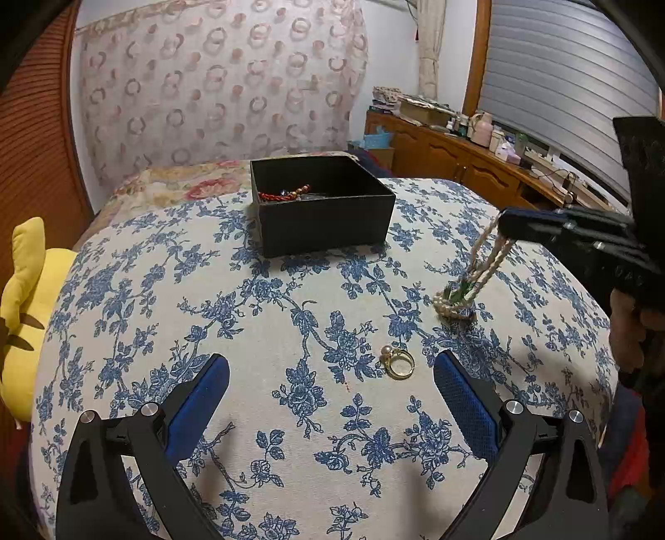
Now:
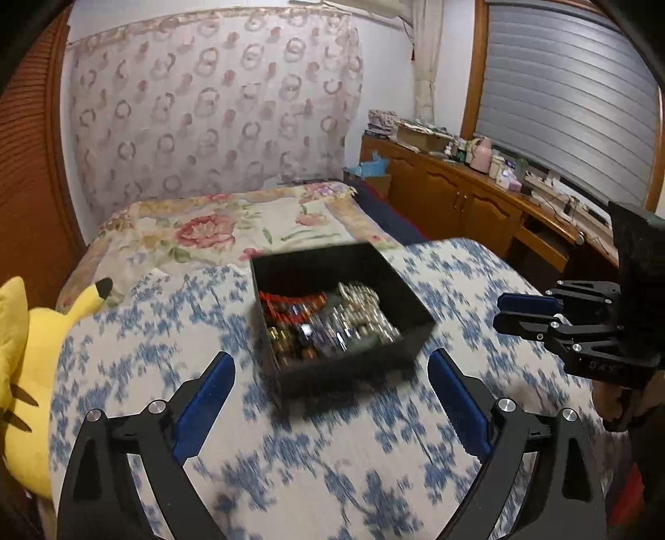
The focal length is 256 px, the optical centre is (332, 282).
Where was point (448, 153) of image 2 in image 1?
[449, 127]
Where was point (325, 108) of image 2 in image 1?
[330, 84]
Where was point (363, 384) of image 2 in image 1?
[336, 251]
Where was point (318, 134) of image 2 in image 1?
[324, 108]
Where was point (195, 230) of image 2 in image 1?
[203, 191]
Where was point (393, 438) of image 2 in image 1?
[359, 288]
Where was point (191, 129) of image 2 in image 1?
[200, 104]
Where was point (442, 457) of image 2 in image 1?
[407, 312]
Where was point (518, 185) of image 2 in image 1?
[517, 158]
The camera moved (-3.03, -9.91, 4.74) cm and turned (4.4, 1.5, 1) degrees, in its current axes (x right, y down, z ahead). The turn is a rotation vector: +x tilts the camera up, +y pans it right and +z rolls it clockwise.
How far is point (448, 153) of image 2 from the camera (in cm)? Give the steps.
Match in image 1: (449, 127)
Lens distortion: too large to triangulate
Depth by eye ≈ 149.9 cm
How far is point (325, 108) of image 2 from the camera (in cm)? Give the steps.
Match in image 1: (330, 84)
Lens distortion: too large to triangulate
Depth by eye ≈ 167.7 cm
